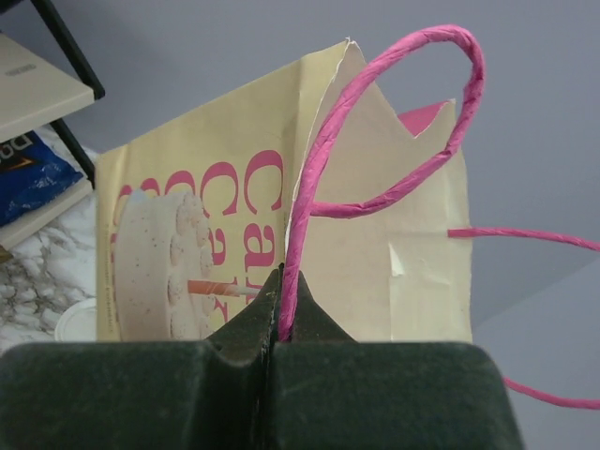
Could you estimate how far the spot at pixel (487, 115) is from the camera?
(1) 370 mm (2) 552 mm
2

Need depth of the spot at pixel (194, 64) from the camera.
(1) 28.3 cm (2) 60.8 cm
2

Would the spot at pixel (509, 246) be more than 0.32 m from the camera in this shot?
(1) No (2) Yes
2

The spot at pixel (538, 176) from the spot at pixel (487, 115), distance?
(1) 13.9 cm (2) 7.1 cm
1

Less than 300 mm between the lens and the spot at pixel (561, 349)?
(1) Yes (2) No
2

